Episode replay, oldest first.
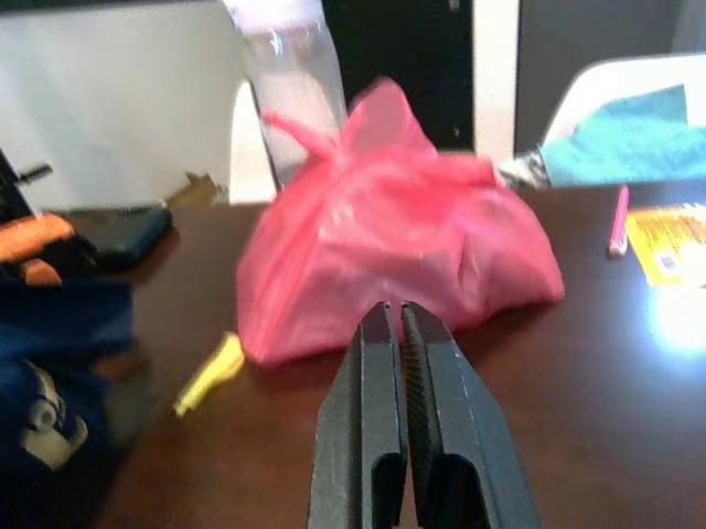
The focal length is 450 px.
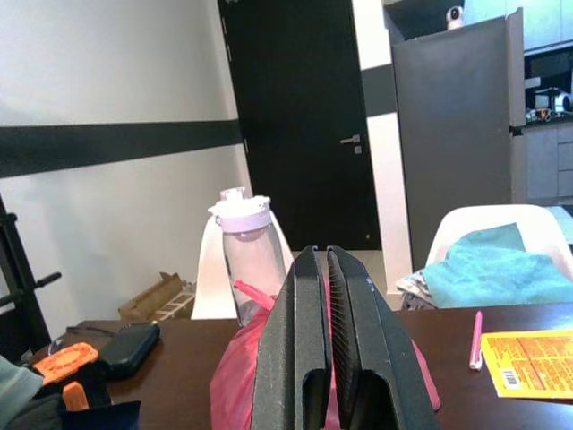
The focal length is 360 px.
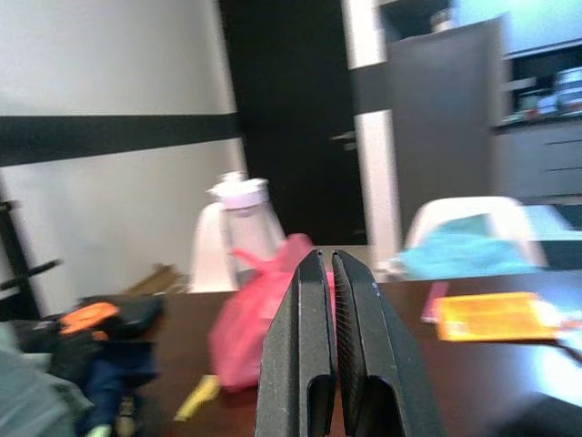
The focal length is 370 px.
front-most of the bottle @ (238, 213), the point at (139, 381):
the point at (139, 381)
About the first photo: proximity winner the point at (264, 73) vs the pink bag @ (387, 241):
the pink bag @ (387, 241)
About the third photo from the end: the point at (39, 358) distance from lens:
22cm
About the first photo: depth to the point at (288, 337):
25cm
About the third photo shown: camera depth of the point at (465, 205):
103cm
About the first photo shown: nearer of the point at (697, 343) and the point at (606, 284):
the point at (697, 343)
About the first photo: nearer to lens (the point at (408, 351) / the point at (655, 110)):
the point at (408, 351)
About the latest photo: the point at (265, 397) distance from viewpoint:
7cm
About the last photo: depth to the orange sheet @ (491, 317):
48cm
